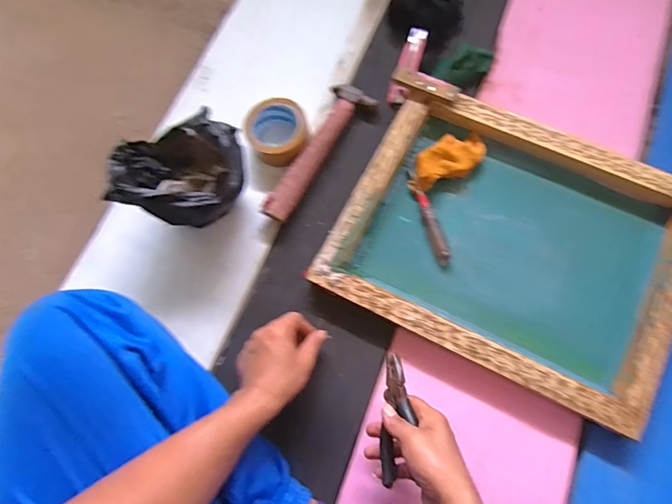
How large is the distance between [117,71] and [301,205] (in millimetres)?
428

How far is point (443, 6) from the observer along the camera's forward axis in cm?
70.4

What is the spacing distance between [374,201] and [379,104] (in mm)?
174

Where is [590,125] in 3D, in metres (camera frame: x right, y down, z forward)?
(0.404, -0.201, 0.641)

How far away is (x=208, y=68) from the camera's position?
0.764 metres

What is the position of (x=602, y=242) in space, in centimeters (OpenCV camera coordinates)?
(36.5, -1.4, 55.3)

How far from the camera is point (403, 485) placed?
544mm

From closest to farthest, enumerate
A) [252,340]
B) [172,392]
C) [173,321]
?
[172,392] → [252,340] → [173,321]

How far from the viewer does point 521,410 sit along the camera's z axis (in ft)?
1.861

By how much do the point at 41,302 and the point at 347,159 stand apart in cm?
43.4

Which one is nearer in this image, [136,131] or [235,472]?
[235,472]

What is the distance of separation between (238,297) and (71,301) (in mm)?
208

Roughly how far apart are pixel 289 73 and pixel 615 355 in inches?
27.63

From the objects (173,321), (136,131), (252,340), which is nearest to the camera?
(252,340)

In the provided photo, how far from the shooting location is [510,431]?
0.569 meters

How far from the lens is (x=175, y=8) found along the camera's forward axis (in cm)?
80.9

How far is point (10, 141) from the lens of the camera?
2.683 ft

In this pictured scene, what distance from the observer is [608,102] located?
0.639 metres

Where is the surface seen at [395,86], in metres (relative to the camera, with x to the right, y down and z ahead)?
(0.100, -0.273, 0.699)

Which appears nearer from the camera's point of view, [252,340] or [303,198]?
[252,340]

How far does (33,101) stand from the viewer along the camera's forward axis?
828mm

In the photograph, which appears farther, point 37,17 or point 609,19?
point 37,17

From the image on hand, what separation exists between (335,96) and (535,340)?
0.488 metres
